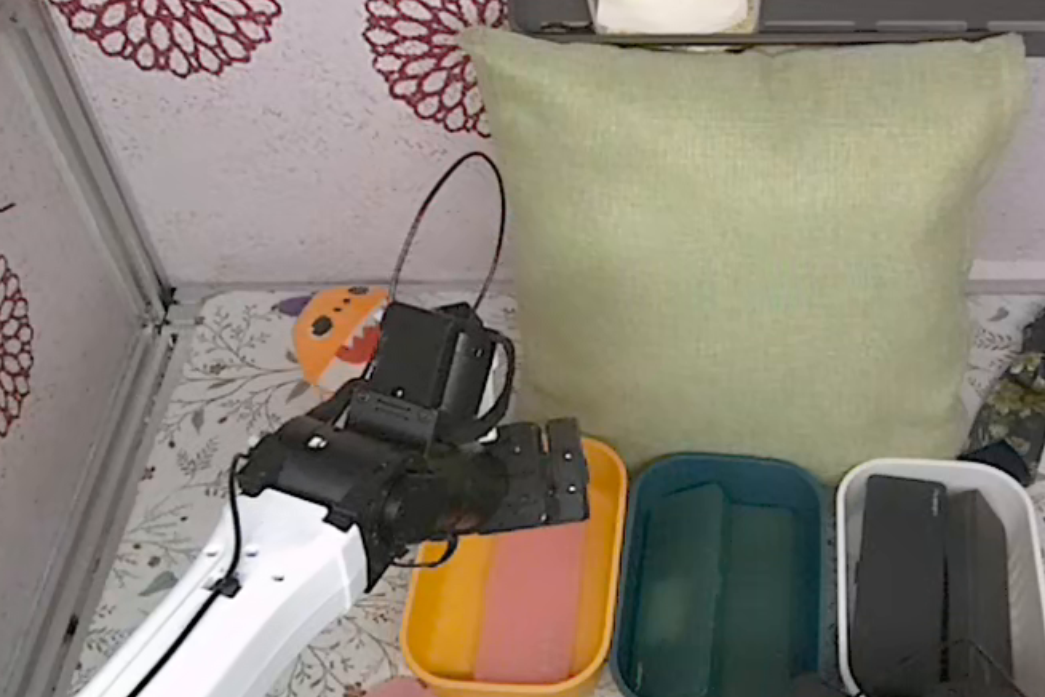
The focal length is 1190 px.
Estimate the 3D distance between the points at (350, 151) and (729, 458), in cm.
47.5
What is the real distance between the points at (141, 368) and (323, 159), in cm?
30.6
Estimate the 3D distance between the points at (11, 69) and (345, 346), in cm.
36.7
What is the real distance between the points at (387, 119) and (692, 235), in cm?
38.3
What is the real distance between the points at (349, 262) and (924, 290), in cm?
63.3
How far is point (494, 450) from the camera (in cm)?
74.5
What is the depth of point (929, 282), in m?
0.924
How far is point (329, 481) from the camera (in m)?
0.565
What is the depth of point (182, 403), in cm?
114.9
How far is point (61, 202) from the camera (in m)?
1.124
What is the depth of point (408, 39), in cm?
106.2
